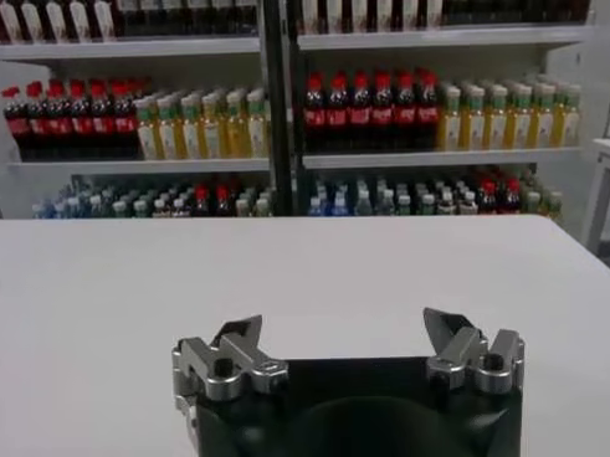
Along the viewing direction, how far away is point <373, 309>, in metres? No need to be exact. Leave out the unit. 0.42
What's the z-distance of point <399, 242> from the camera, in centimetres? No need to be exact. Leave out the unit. 56
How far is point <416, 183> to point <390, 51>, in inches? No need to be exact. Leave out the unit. 19
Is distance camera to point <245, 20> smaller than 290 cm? yes
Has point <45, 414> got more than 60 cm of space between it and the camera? no
